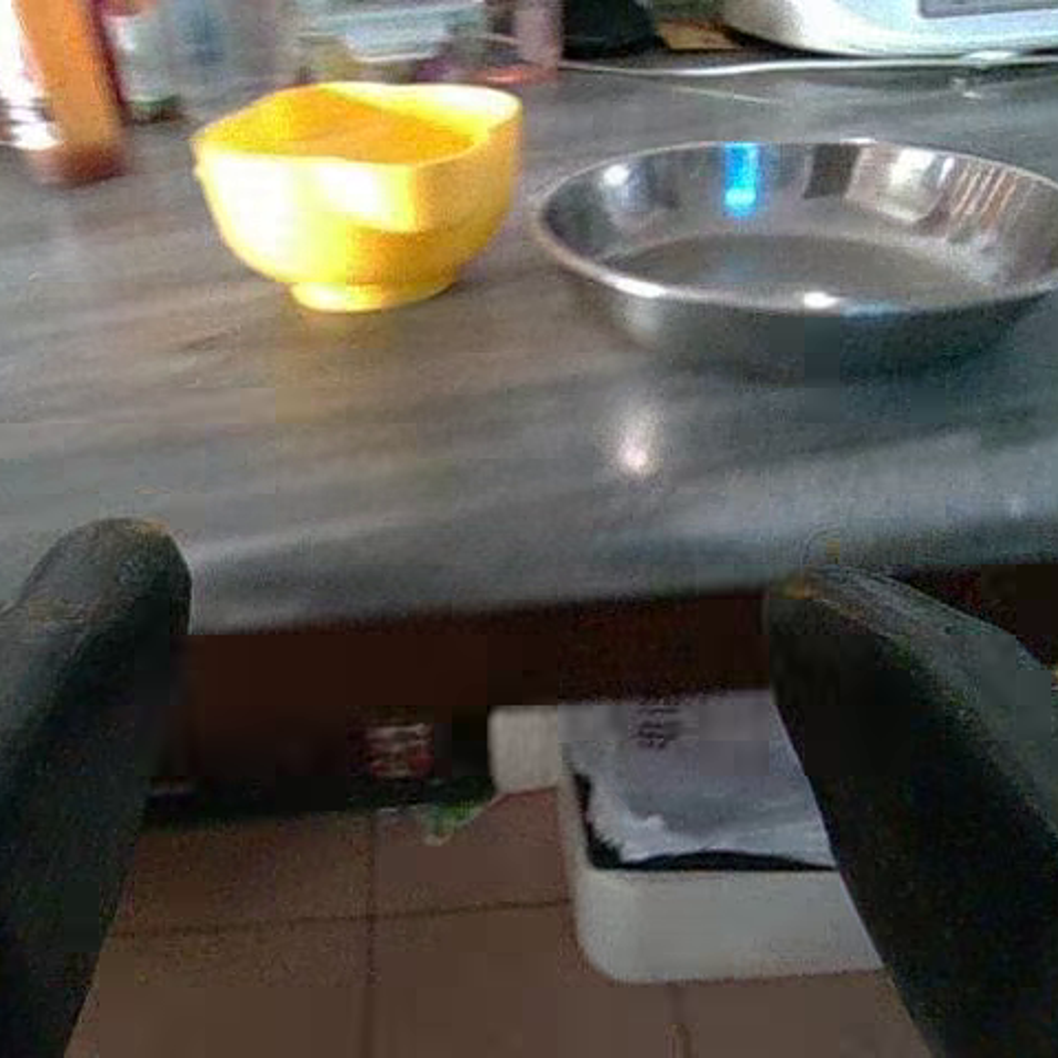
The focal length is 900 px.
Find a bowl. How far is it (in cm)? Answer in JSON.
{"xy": [358, 190], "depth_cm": 24.8}
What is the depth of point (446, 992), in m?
0.833
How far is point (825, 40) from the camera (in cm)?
52.9
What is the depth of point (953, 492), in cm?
20.0
